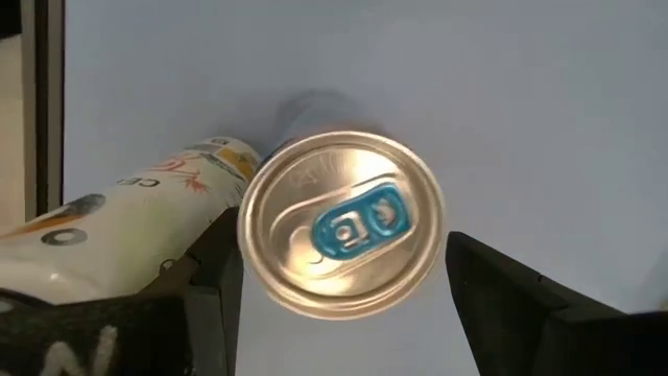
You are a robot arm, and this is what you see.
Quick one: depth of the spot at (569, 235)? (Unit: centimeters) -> It's roughly 23.5cm from the lens.
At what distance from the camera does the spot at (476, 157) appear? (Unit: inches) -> 8.3in from the camera.
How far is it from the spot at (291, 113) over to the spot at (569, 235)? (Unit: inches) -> It comes to 8.2in.
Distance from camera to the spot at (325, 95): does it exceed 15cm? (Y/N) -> Y
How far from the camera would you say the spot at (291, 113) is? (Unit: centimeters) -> The depth is 19.4cm.
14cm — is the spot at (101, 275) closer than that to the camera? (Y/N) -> Y
